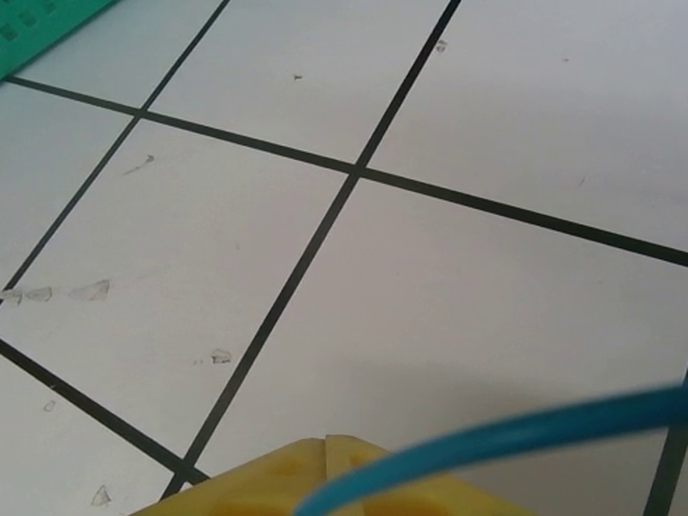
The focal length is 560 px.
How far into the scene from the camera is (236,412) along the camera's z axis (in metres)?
0.14

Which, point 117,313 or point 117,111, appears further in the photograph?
point 117,111

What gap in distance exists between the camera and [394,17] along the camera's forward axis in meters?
0.20

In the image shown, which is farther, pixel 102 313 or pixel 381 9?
pixel 381 9

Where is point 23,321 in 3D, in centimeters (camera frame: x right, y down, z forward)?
(-10.8, 2.1, 17.9)

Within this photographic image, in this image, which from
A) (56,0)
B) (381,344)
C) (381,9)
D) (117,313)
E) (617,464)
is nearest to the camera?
(617,464)

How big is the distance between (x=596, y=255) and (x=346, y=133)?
3.35 inches

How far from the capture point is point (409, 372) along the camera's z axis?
0.458ft

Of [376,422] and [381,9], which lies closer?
[376,422]

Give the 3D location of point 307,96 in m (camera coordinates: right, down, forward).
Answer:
(-0.013, -0.057, 0.196)

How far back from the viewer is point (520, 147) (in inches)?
6.43

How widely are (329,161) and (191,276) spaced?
0.06 m

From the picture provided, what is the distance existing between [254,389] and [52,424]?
0.211 ft

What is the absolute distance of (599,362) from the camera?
0.425 ft

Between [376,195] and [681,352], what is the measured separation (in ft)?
0.29

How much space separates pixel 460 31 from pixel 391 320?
0.11 m

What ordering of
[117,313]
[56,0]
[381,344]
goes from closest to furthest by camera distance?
[381,344] → [117,313] → [56,0]

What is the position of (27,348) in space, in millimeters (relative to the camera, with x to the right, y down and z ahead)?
(-103, 29, 173)

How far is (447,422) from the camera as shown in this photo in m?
0.13

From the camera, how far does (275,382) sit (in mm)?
147

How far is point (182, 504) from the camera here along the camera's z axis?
6.8cm

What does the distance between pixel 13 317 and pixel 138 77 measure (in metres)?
0.11

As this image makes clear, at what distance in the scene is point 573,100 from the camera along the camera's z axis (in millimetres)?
167
